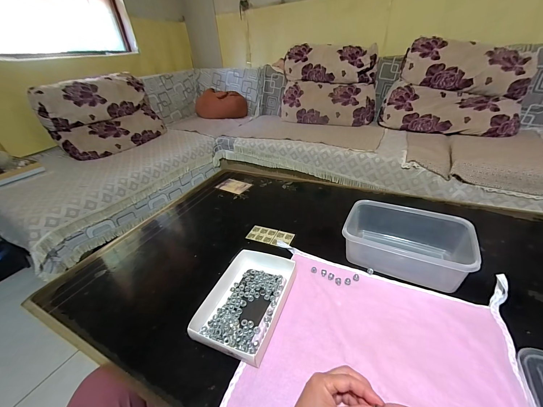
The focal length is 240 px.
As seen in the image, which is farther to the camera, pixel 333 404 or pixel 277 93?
pixel 277 93

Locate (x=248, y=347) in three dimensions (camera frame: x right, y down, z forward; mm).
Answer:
(-39, 244, 400)

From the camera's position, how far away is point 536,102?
54.16 inches

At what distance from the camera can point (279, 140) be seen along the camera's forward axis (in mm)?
1406

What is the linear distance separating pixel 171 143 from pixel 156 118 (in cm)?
22.5

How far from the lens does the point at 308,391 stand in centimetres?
29.8

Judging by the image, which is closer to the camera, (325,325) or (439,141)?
(325,325)

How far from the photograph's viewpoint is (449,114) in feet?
4.340

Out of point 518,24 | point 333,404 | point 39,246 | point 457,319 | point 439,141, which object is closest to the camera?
point 333,404

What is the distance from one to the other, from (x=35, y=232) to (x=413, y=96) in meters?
1.904

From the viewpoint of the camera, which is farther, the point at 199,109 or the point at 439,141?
the point at 199,109

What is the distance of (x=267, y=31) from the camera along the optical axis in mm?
1853

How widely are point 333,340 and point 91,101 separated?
144.9 centimetres

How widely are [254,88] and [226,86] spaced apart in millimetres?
241

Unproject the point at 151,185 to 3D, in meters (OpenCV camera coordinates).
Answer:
(-0.611, -0.090, 1.206)

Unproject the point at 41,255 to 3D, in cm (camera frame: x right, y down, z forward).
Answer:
(-74.5, 16.7, 76.6)

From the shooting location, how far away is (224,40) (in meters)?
1.955

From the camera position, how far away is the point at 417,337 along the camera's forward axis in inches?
15.33

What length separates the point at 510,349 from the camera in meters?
0.365

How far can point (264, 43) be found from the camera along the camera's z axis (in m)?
1.903

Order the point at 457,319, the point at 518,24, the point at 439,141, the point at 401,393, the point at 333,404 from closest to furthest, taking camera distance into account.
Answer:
1. the point at 333,404
2. the point at 401,393
3. the point at 457,319
4. the point at 439,141
5. the point at 518,24

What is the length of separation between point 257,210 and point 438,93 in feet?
4.532

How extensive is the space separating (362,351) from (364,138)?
1.219 meters
